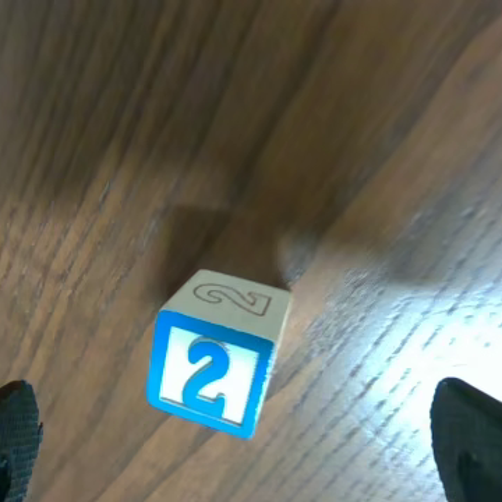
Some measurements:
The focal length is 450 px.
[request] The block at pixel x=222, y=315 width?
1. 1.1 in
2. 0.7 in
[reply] 1
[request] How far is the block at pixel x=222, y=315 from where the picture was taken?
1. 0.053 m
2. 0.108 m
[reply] 2
